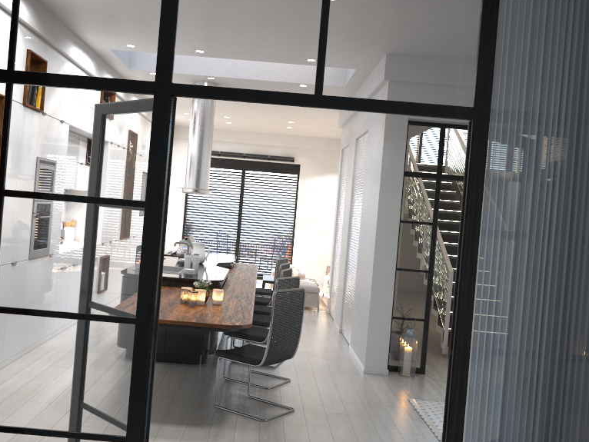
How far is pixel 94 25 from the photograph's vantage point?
293 centimetres

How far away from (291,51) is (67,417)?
1.88 m

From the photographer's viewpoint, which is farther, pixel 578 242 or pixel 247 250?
pixel 247 250

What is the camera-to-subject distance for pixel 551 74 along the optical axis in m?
2.76

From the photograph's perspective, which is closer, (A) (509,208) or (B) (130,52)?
(A) (509,208)

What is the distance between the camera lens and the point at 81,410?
116 inches

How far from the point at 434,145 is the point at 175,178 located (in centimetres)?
904

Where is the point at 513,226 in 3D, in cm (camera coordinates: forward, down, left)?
(275, 2, -86)

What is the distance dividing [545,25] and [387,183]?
175 inches

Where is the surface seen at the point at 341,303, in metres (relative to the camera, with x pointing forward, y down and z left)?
(9.66, 1.16, -0.65)

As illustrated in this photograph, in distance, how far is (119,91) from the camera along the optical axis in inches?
115

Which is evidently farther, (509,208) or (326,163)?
(326,163)

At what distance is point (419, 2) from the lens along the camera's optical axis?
2.99 meters

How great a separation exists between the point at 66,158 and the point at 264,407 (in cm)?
335

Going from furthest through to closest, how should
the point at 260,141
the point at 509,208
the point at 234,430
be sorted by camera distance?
the point at 260,141, the point at 234,430, the point at 509,208

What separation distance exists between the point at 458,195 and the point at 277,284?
10.7 meters

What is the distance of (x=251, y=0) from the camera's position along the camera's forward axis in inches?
116

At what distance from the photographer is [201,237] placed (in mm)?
15837

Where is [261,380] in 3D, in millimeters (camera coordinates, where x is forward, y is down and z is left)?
(6525, 1520, 314)

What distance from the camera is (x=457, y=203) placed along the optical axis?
1167cm

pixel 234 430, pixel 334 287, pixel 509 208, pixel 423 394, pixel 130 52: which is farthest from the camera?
pixel 334 287

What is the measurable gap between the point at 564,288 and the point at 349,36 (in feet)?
4.51

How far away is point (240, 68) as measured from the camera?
296 centimetres
